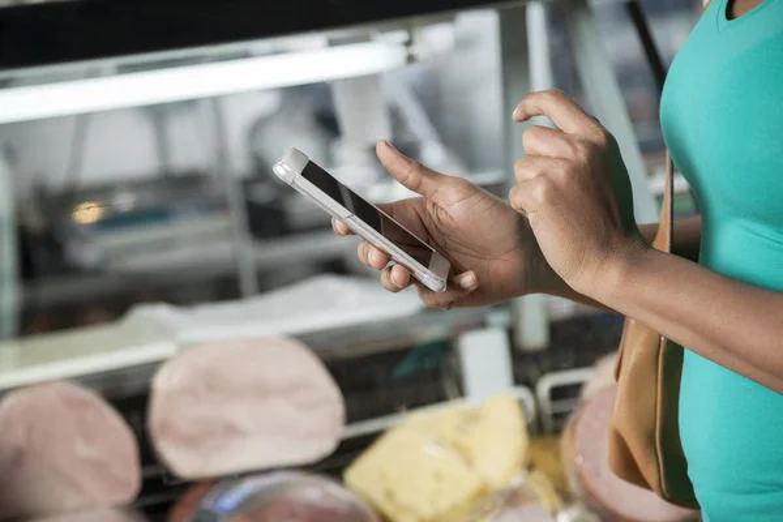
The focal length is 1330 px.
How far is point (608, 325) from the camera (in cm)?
123.9
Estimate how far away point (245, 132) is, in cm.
124.5
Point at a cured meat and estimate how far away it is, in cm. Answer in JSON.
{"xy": [243, 409], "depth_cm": 116.4}
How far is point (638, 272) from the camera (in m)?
0.694
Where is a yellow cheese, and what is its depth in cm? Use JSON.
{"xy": [483, 437], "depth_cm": 118.7}
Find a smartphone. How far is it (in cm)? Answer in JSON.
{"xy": [364, 218], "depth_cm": 76.6}
